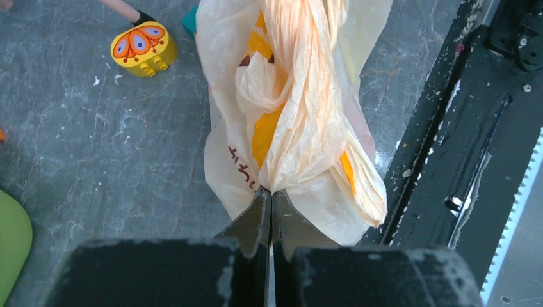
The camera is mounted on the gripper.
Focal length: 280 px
The yellow toy block near (144, 49) is approximately 6.1 centimeters in width.
The yellow toy block near (144, 49) appears at a camera distance of 29.0 centimeters.
